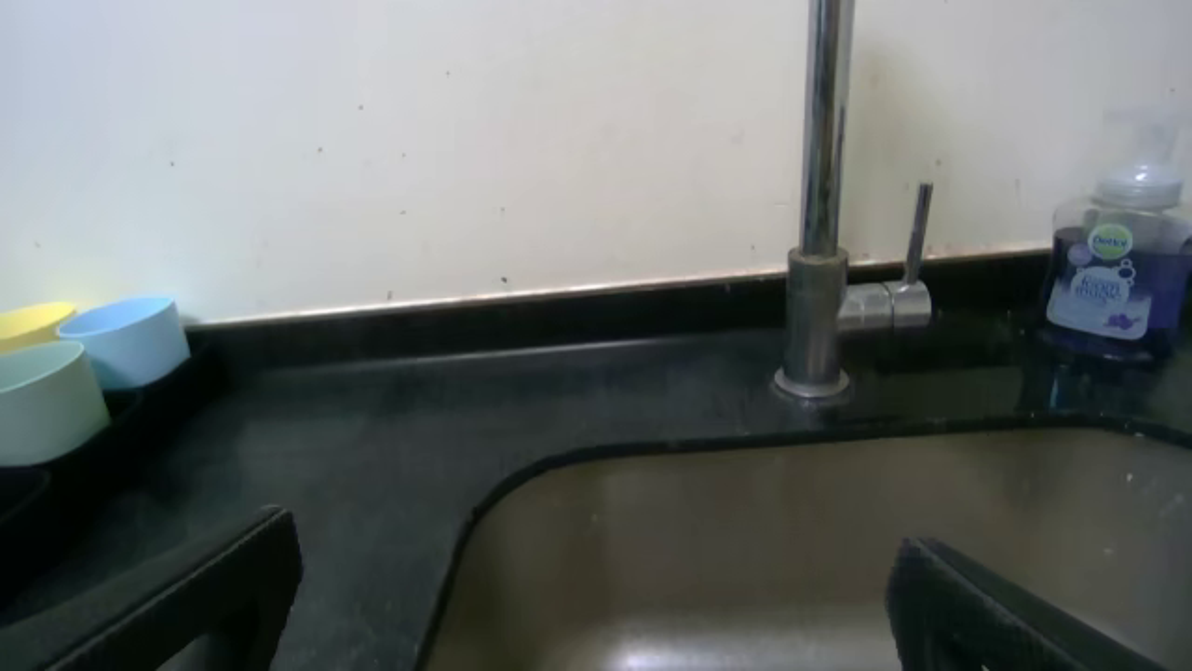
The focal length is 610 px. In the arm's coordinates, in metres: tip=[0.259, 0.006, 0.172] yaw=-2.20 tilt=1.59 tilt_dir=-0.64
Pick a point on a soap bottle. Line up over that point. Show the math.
Soap bottle: at (1118, 261)
Going straight down, the gripper lands: below the image
Offset right in the image ≈ 0.317 m
Offset up in the image ≈ 0.300 m
Image right, in the arm's axes = (cos(yaw), sin(yaw)) = (cos(-2.20), sin(-2.20)) = (-0.589, -0.808)
Image up, in the arm's axes = (-sin(yaw), cos(yaw)) = (0.808, -0.589)
Move = offset right × image right + offset up × image up = 0.317 × (-0.589, -0.808) + 0.300 × (0.808, -0.589) = (0.056, -0.433) m
Goal = tip + move = (0.259, 0.006) + (0.056, -0.433) = (0.315, -0.427) m
Distance to move = √(0.056² + (-0.433)²) = 0.437 m
Lined up before moving (within 0.02 m)? 0.437 ≥ 0.02, so no
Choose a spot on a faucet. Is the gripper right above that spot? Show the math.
Faucet: at (820, 204)
Going straight down, the gripper lands: below the image
Offset right in the image ≈ 0.126 m
Offset up in the image ≈ 0.291 m
Image right, in the arm's axes = (cos(yaw), sin(yaw)) = (cos(-2.20), sin(-2.20)) = (-0.589, -0.808)
Image up, in the arm's axes = (-sin(yaw), cos(yaw)) = (0.808, -0.589)
Move = offset right × image right + offset up × image up = 0.126 × (-0.589, -0.808) + 0.291 × (0.808, -0.589) = (0.161, -0.273) m
Goal = tip + move = (0.259, 0.006) + (0.161, -0.273) = (0.420, -0.267) m
Distance to move = √(0.161² + (-0.273)²) = 0.317 m
Lined up (within 0.02 m)? 0.317 ≥ 0.02, so no
